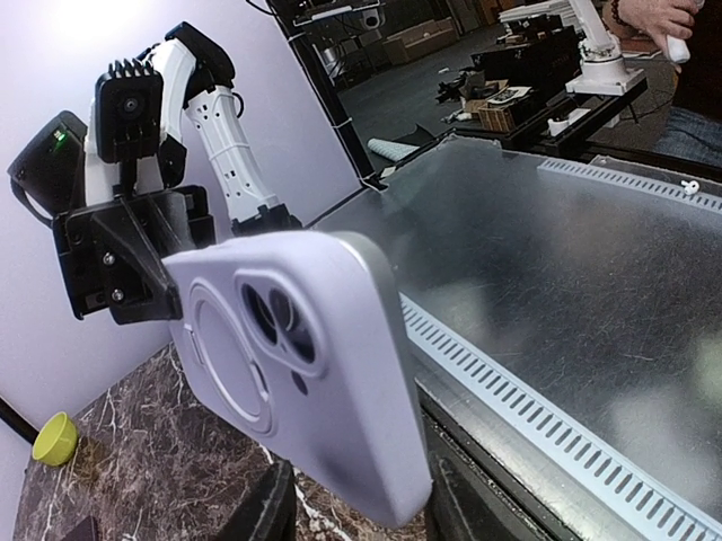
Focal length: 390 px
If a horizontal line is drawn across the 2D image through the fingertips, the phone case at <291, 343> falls above it.
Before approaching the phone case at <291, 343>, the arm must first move 15 millimeters to the left and 43 millimeters up.
